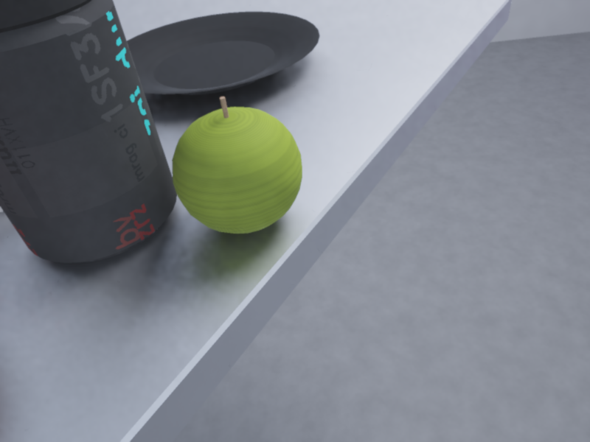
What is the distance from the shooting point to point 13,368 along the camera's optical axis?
0.20 m

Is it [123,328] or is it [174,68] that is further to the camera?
[174,68]

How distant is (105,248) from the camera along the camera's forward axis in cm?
23.9

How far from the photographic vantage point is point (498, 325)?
125.7cm

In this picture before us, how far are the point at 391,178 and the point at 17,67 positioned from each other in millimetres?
1725

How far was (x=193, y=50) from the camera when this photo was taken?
1.579 feet

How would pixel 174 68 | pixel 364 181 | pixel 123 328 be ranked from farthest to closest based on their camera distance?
pixel 174 68 > pixel 364 181 > pixel 123 328

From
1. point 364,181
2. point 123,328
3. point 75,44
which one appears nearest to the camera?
point 75,44

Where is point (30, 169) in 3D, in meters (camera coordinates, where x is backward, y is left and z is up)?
(-0.203, 0.118, 0.023)

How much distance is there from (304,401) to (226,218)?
40.62 inches

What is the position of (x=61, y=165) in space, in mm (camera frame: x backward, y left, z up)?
(-205, 105, 25)

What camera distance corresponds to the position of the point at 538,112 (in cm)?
209.9

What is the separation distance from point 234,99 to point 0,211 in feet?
0.64

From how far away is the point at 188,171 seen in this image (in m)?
0.22

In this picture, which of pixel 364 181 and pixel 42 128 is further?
pixel 364 181

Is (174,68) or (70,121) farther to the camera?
(174,68)

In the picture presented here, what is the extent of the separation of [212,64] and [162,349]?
323mm

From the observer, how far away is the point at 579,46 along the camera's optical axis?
2612 millimetres

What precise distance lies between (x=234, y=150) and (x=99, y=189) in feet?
0.23

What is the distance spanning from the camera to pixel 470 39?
17.19 inches

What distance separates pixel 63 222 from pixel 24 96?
0.214 feet

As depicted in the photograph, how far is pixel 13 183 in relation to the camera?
0.21m

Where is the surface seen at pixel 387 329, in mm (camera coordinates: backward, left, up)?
(-1283, -261, -307)
